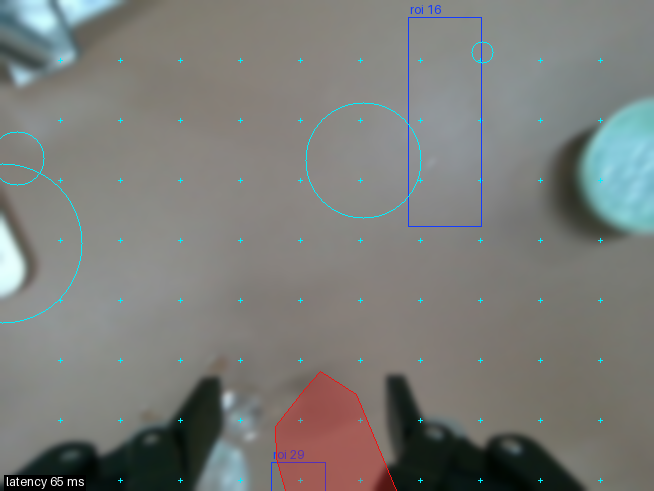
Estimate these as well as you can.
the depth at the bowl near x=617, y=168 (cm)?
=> 43.8 cm
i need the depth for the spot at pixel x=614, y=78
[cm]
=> 45.4 cm
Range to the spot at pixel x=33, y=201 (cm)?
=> 48.6 cm
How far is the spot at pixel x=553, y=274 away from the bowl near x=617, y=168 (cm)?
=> 13.6 cm
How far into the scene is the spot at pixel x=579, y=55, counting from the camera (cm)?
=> 45.3 cm
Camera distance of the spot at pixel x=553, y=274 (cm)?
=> 47.4 cm
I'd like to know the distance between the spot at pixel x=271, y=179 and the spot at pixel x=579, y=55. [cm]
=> 38.7 cm
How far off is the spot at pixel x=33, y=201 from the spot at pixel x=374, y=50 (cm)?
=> 45.5 cm
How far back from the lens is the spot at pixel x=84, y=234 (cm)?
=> 48.8 cm
